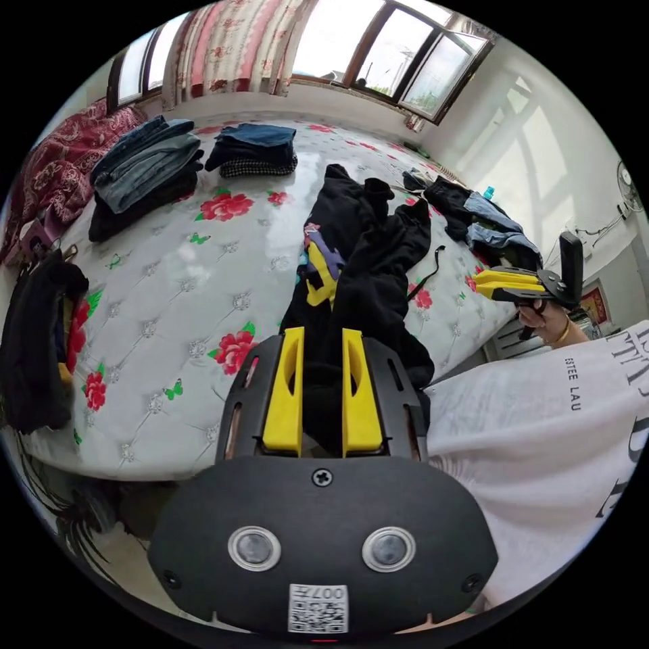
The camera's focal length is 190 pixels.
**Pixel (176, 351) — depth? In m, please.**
0.336 meters

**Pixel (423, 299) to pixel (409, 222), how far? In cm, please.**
36.2 centimeters

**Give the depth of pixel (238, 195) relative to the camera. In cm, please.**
55.3 centimeters

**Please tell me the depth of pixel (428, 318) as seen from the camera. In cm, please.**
53.6 centimeters

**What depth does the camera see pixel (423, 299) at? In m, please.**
0.559 meters

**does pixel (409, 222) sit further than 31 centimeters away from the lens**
yes

